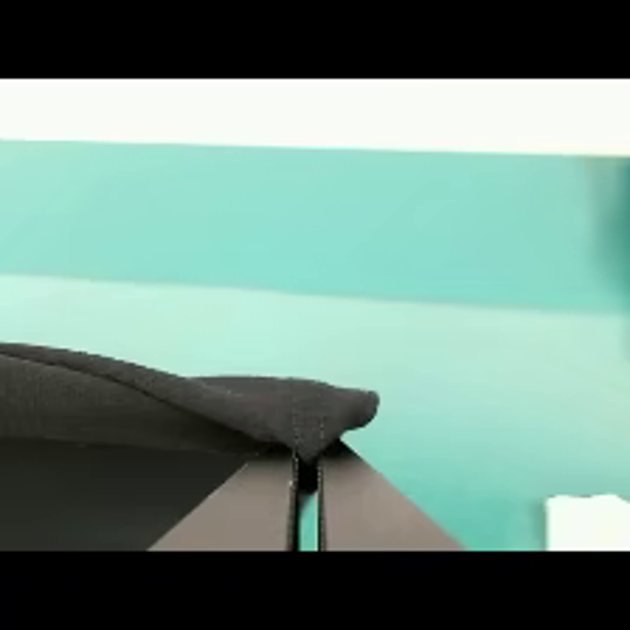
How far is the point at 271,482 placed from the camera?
132 mm

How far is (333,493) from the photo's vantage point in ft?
0.422

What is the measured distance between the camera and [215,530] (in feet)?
0.361

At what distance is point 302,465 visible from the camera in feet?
0.482

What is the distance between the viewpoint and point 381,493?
0.128 meters

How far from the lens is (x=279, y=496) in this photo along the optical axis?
0.407 feet
